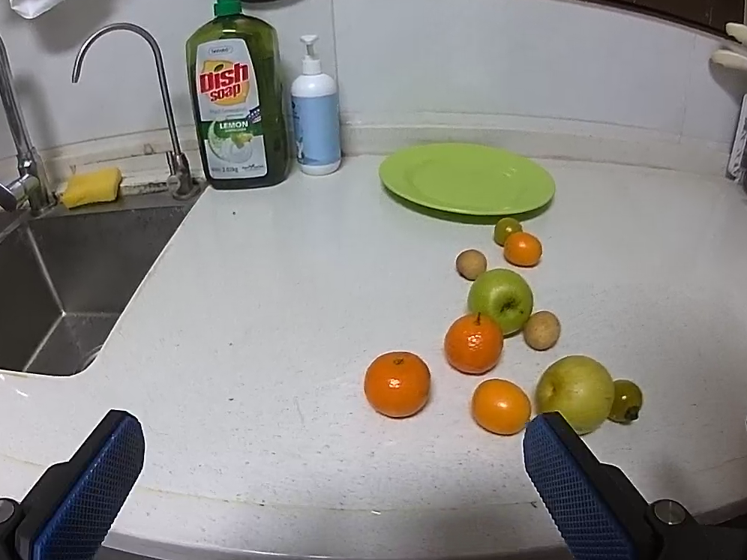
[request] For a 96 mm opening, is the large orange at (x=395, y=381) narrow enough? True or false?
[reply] true
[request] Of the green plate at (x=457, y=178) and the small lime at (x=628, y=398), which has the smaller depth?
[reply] The small lime, I think.
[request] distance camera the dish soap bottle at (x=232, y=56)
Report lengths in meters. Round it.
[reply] Around 0.49 m.
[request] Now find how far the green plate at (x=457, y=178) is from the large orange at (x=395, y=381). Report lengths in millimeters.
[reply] Around 378 mm, point to point.
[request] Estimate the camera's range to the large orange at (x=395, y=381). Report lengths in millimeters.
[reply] Looks like 270 mm.
